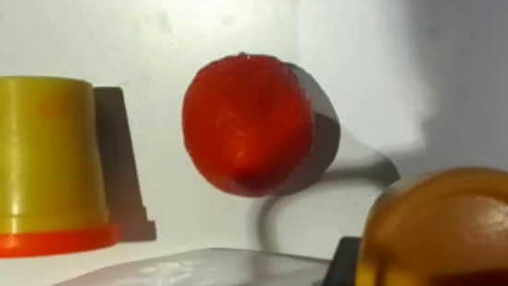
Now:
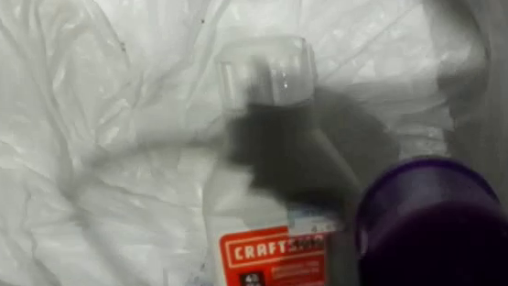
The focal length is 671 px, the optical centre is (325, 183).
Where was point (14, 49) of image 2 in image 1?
out of view
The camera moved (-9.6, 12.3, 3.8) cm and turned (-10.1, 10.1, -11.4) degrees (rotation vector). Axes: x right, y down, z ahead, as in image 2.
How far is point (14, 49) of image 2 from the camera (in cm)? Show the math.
Same point in image 1: out of view, so can't triangulate
Depth by eye ≈ 23.3 cm
